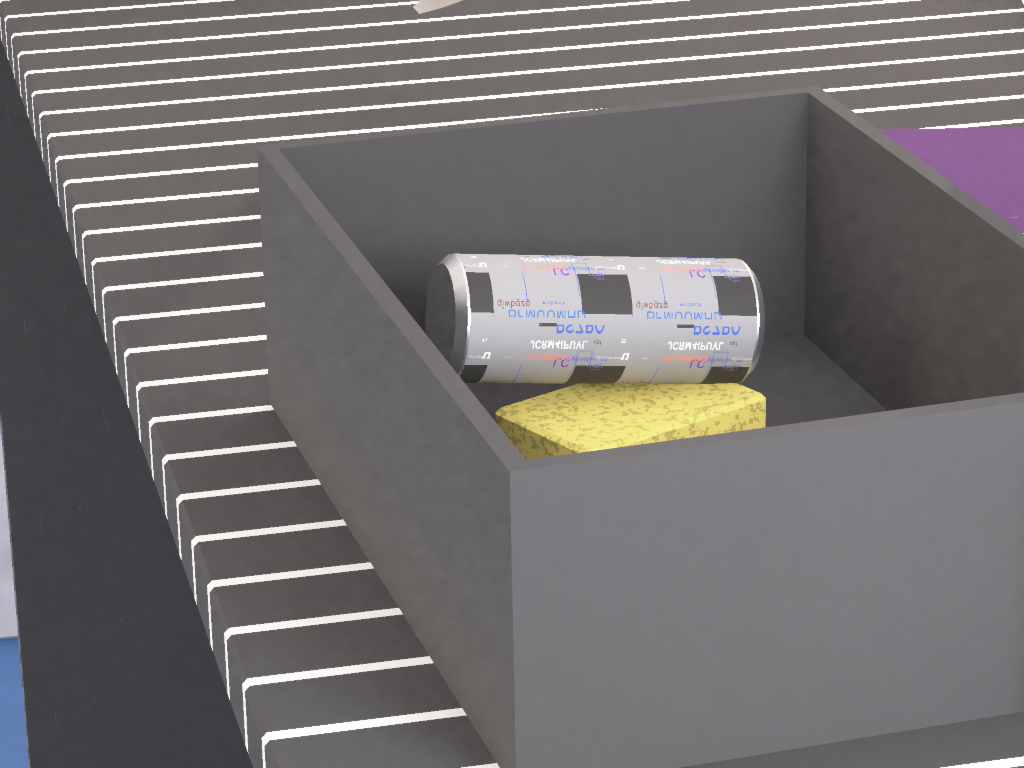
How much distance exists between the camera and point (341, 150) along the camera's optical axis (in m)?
1.414

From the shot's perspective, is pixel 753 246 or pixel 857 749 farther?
pixel 753 246

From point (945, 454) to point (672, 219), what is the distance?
37.5 centimetres

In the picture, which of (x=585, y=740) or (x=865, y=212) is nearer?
(x=585, y=740)

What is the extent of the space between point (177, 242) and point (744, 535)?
24.47 inches

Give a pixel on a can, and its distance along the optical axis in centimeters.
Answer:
(596, 319), 133.1 centimeters

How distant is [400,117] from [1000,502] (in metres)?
0.787

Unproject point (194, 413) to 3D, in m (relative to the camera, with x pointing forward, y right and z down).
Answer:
(1.445, -0.141, 0.013)

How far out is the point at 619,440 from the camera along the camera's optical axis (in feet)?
4.316

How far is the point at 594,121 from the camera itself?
144.4 cm

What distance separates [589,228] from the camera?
1.462m

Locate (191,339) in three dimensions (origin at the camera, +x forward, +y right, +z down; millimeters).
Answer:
(1532, -151, -21)

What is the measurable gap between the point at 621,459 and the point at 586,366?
259 mm

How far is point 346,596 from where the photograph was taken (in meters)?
1.266

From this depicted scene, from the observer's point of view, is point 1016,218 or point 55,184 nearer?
point 1016,218

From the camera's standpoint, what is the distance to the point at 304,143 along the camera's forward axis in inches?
55.60

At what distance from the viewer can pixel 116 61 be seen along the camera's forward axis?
197.7cm

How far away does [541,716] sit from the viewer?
3.635ft
